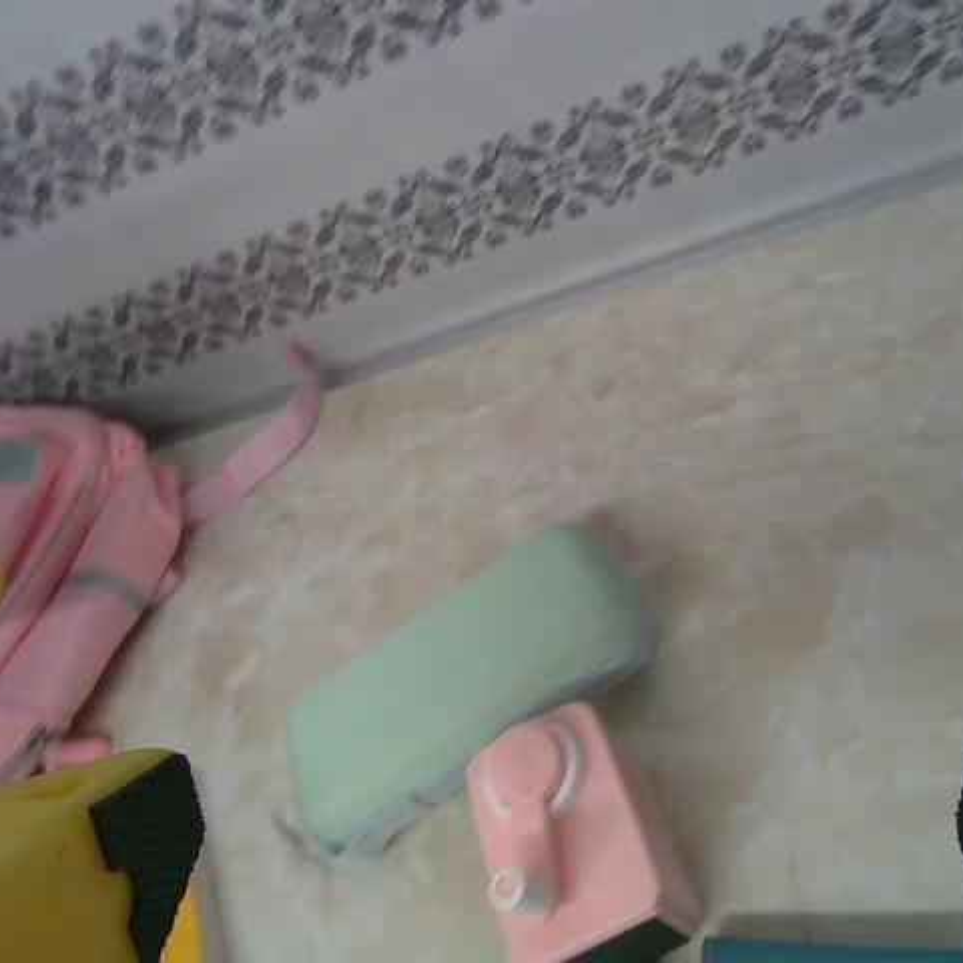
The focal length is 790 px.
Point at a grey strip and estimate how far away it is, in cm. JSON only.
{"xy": [871, 55], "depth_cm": 45.1}
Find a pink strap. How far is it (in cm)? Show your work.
Location: (279, 440)
Opposite edges: (207, 519), (314, 371)
Size in pixels = √((314 − 207)² + (519 − 371)²) = 183 px
Physical size ≈ 13.2 cm
Distance from the camera = focal length × physical size ÷ size in pixels = 790 × 13.2 ÷ 183 = 57.0 cm
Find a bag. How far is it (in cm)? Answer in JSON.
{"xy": [61, 492], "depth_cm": 51.8}
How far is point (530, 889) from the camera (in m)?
0.227
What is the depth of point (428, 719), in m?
0.333
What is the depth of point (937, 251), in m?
0.439
